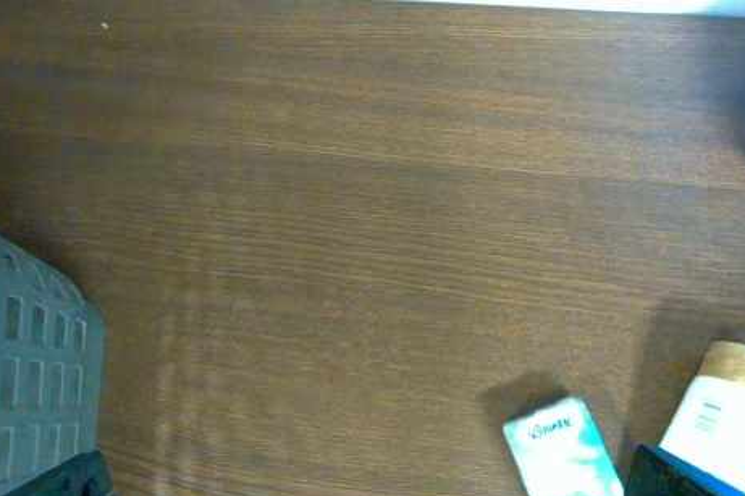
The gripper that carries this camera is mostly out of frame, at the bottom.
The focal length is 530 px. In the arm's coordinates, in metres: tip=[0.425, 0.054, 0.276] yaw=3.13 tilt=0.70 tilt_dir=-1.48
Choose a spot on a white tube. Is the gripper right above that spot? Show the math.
White tube: at (724, 425)
Going straight down, the gripper lands at: (405, 436)
Gap right in the picture ≈ 0.197 m
Gap up in the picture ≈ 0.008 m
Picture right, in the arm's axes = (cos(yaw), sin(yaw)) = (cos(3.13), sin(3.13)) = (-1.000, 0.012)
Picture up, in the arm's axes = (-sin(yaw), cos(yaw)) = (-0.012, -1.000)
Move = gap right × picture right + gap up × picture up = 0.197 × (-1.000, 0.012) + 0.008 × (-0.012, -1.000) = (-0.197, -0.006) m
Target = tip + move = (0.425, 0.054) + (-0.197, -0.006) = (0.228, 0.048) m
Distance to move = √((-0.197)² + (-0.006)²) = 0.197 m
Lined up (within 0.02 m)? 0.197 ≥ 0.02, so no
